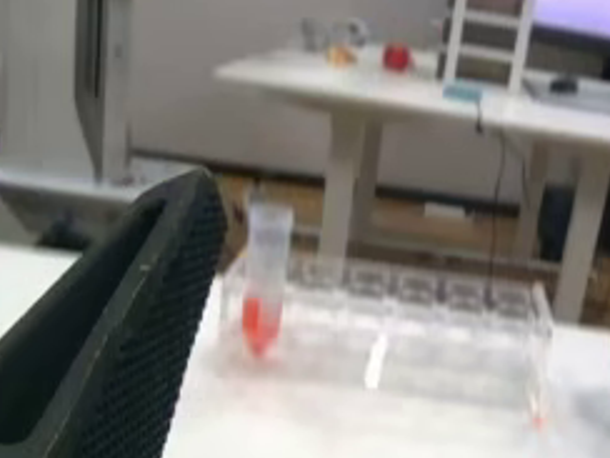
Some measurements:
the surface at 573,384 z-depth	63.3 cm.
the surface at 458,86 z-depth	206.9 cm.
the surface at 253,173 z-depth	374.5 cm.
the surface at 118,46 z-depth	242.9 cm.
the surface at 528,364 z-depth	58.8 cm.
